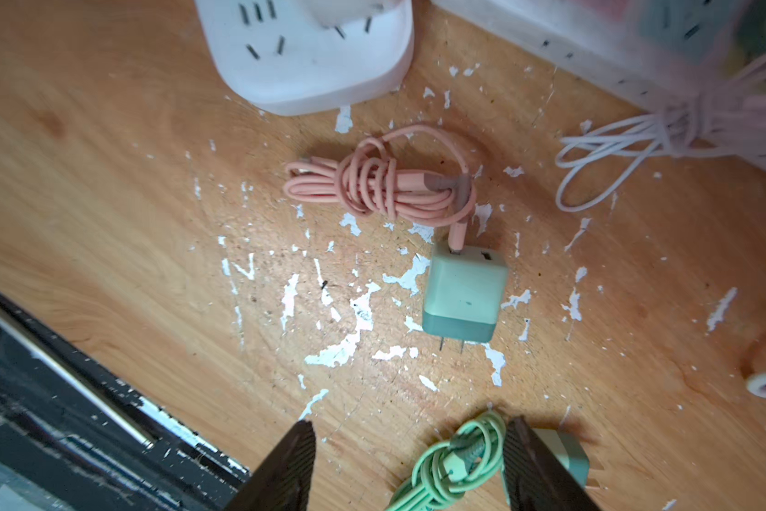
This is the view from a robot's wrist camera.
<question>When swapping the mint-green cube-shaped charger plug at (467, 275) and the small white square socket block at (299, 67), which object travels toward the left of the frame: the mint-green cube-shaped charger plug at (467, 275) or the small white square socket block at (299, 67)?
a. the small white square socket block b. the mint-green cube-shaped charger plug</question>
<answer>b</answer>
<question>If the small white square socket block at (299, 67) drifted to the right in the image and the mint-green cube-shaped charger plug at (467, 275) didn't move, would the two get closer horizontally?
a. no b. yes</question>
<answer>b</answer>
